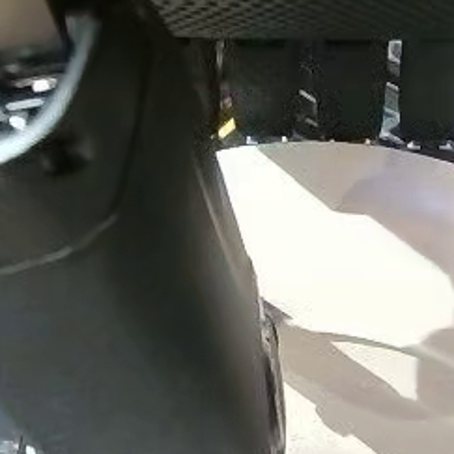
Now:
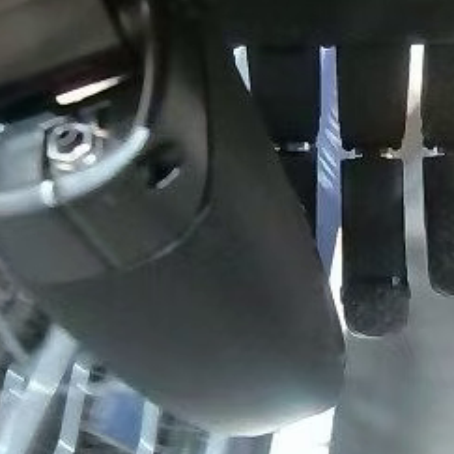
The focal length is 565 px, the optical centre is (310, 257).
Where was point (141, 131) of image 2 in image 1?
moved
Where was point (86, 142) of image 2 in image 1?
moved
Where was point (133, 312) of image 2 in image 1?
on the gripper
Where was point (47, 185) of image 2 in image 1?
moved
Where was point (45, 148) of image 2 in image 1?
moved
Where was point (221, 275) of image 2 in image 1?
on the gripper
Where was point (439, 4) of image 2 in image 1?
on the gripper
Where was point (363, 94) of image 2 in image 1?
moved
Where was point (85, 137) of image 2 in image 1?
moved
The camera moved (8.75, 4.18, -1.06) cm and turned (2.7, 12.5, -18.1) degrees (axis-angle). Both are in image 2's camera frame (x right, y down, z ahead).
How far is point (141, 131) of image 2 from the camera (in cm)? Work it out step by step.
Same point in image 1: it moved, so can't triangulate
Estimated depth ≈ 5.0 cm
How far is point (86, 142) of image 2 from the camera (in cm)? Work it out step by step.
Same point in image 1: it moved, so can't triangulate
Estimated depth ≈ 5.0 cm
